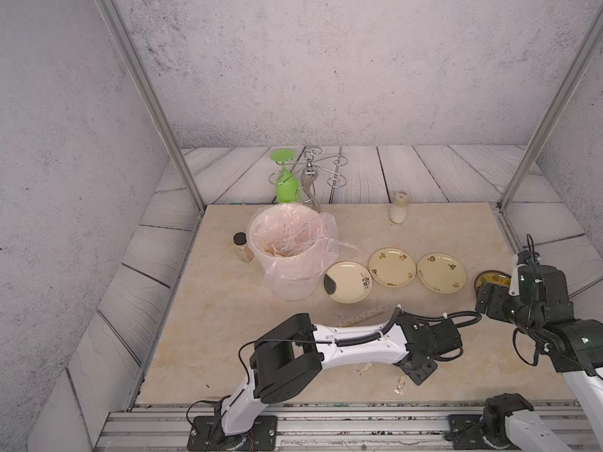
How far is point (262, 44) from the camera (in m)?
0.847
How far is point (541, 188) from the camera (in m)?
1.042
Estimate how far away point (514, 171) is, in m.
1.148
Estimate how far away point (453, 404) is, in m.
0.812
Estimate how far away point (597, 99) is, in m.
0.826
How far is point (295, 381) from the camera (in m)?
0.457
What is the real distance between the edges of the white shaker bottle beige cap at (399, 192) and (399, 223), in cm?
12.7
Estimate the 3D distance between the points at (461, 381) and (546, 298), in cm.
43.2
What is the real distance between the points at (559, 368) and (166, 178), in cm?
110.9
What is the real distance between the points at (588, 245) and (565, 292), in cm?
48.8
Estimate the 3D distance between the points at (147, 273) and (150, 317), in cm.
13.5
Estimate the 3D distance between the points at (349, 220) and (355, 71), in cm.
50.9
